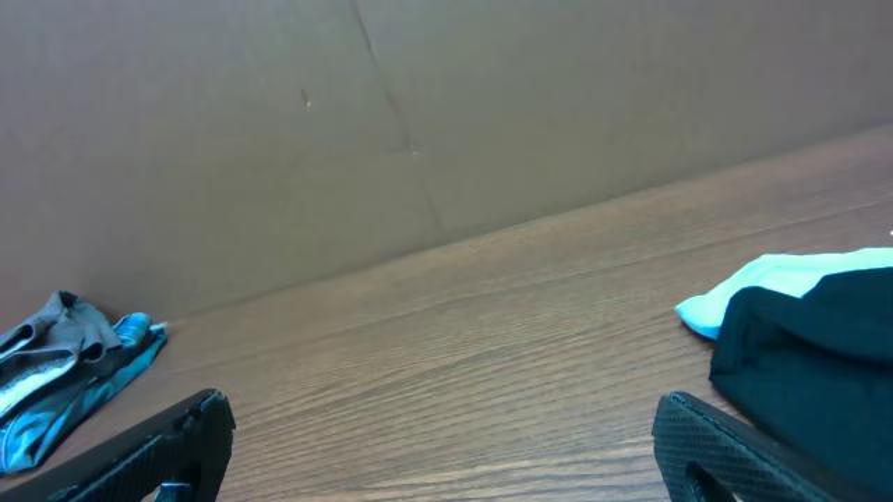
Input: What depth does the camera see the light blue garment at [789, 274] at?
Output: 362 mm
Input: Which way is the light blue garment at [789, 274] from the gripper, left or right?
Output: right
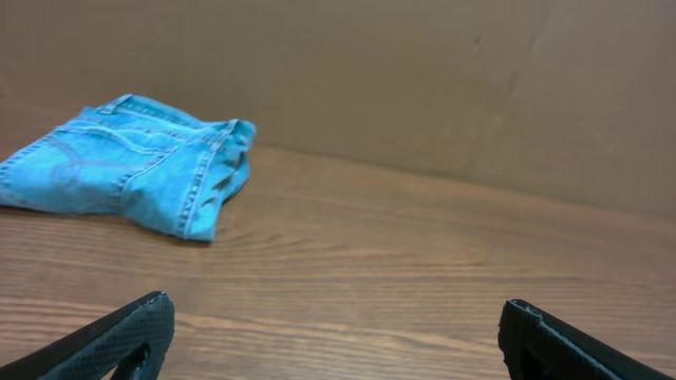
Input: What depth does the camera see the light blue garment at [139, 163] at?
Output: 374 mm
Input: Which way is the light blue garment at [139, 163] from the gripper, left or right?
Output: left
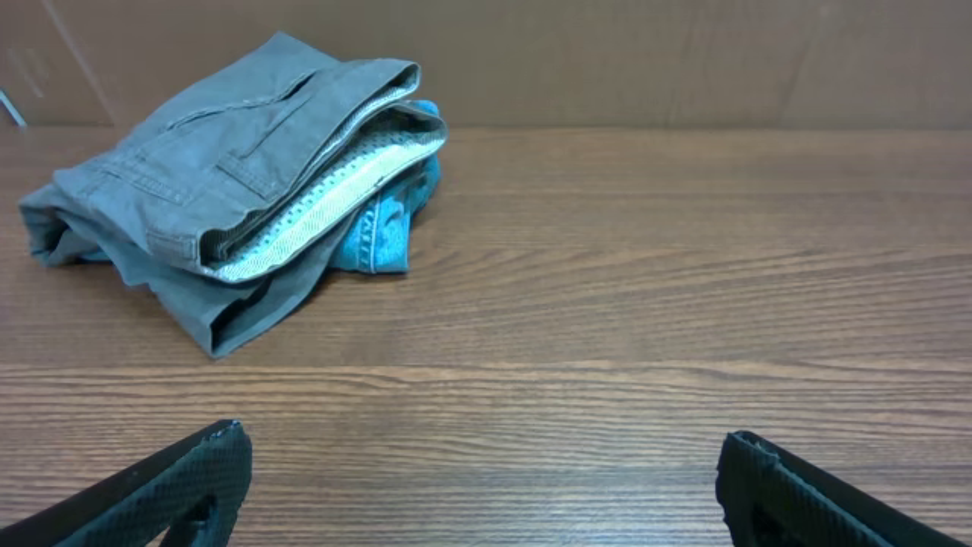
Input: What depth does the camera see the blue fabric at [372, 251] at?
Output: 363 mm
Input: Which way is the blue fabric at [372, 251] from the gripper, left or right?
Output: left
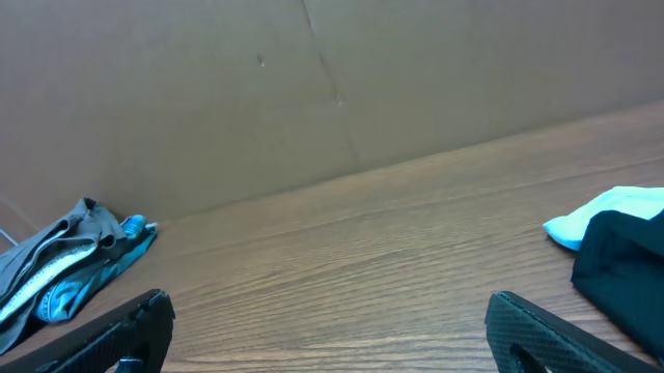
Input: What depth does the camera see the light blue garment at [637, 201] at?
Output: 341 mm
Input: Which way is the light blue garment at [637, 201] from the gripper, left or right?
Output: right
